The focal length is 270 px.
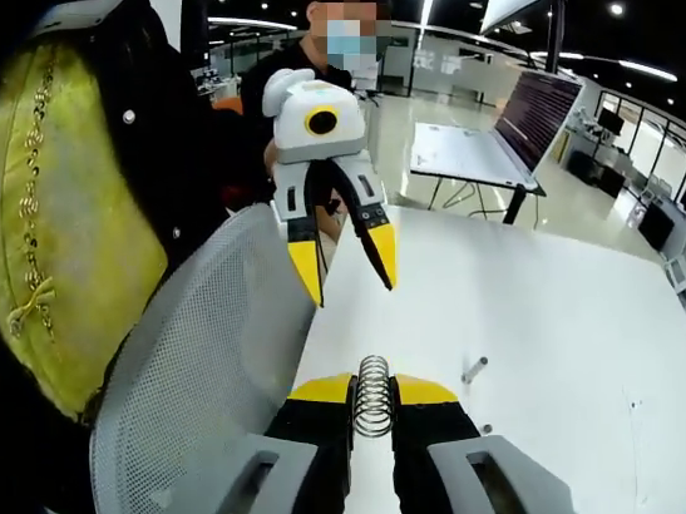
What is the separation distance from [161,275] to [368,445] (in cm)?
27.8

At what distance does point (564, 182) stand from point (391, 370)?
4492 millimetres

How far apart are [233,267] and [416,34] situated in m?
6.00

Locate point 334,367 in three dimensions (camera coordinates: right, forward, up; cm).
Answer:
(-1.3, 32.4, -14.3)

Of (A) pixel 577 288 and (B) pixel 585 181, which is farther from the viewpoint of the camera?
(B) pixel 585 181

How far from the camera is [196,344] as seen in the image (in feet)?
0.77

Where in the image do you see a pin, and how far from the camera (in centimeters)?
(473, 370), 27.7 centimeters

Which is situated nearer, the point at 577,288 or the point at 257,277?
the point at 257,277

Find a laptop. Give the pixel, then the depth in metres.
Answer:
[546,110], 0.364 metres

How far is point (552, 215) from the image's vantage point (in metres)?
2.19

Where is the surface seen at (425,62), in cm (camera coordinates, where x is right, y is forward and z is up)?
(158.5, 419.8, 404.0)

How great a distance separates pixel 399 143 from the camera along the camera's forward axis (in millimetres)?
3409

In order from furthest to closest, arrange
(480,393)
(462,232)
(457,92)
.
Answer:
1. (457,92)
2. (462,232)
3. (480,393)

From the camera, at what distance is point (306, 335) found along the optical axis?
0.39 meters

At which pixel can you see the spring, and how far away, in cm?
[373, 396], 10.9 cm

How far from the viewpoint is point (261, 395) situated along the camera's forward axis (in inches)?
11.81

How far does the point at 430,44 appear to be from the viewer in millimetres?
3892

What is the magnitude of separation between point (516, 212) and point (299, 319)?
0.66 metres

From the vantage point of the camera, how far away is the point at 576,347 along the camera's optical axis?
30.7 centimetres

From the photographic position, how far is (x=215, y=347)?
25.7 cm
